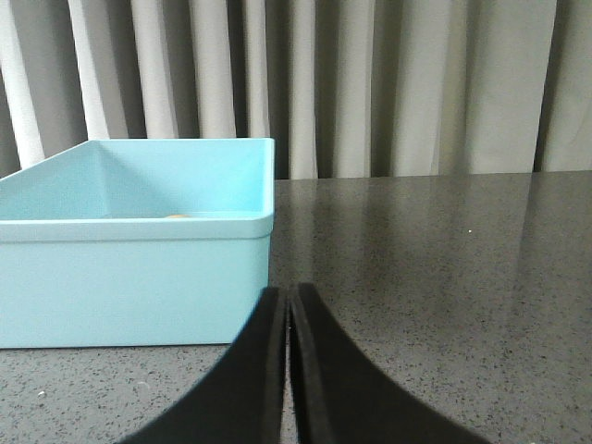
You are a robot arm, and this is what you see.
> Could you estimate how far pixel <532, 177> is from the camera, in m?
Roughly 0.765 meters.
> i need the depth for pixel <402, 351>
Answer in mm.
I'd say 324 millimeters.
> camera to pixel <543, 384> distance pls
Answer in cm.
Around 29.2 centimeters.
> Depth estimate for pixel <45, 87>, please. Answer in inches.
That's 28.5 inches.
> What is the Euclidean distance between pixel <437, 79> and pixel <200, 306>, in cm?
Around 56.1 centimeters.
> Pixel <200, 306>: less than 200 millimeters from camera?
no
